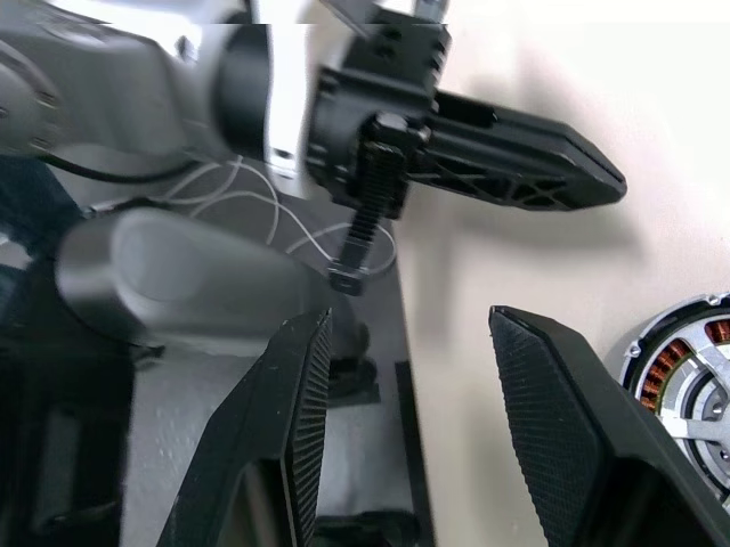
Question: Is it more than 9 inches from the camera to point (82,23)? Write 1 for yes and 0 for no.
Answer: 0

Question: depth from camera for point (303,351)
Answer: 7.5 centimetres

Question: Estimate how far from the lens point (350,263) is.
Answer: 14.9 centimetres

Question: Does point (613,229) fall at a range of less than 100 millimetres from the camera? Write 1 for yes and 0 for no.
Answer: 0

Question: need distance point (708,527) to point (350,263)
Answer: 11.1 centimetres

